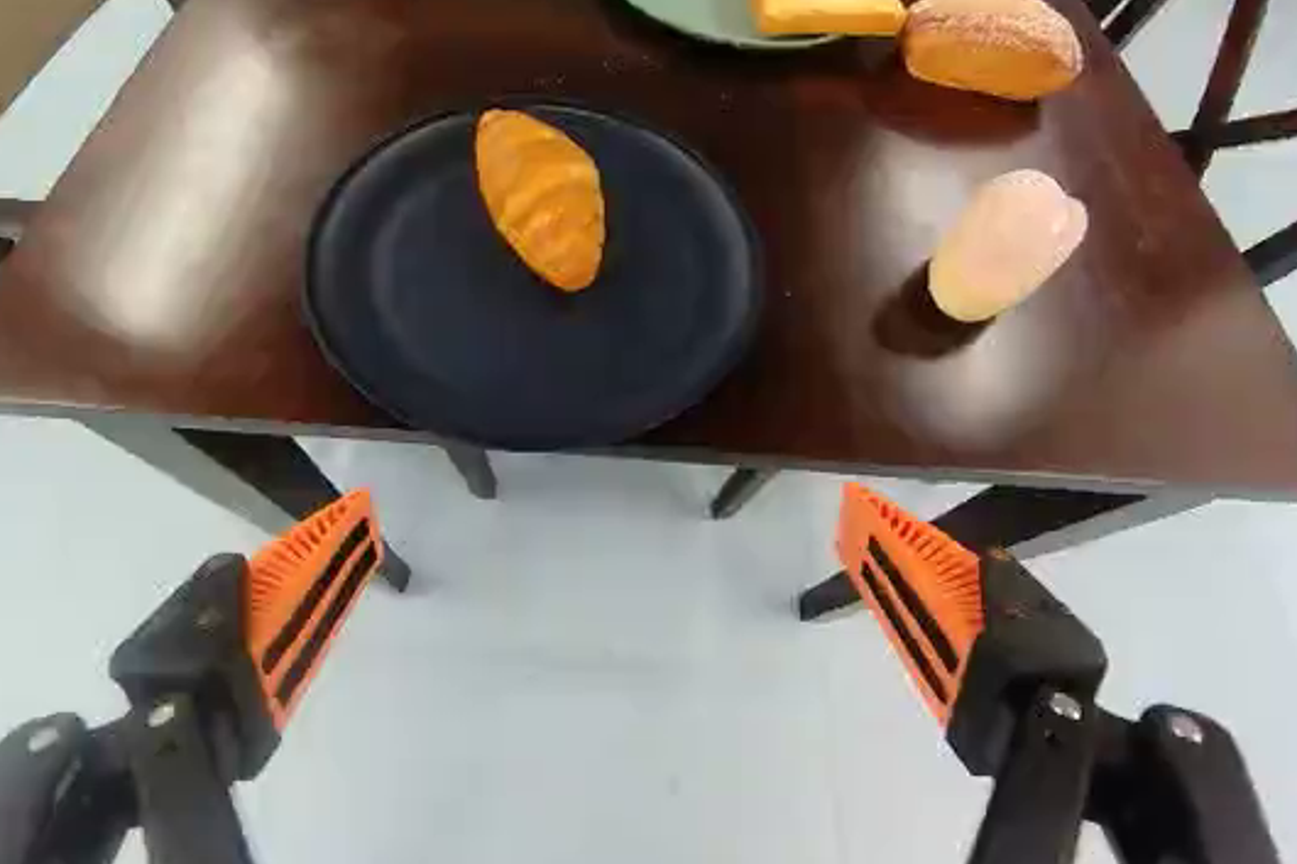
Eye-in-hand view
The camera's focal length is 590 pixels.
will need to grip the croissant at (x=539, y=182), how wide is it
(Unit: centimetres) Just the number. 6.6
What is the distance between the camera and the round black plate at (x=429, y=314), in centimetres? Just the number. 31.1
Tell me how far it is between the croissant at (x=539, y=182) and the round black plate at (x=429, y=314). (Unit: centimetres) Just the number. 9.0
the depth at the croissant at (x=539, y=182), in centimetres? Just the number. 30.6
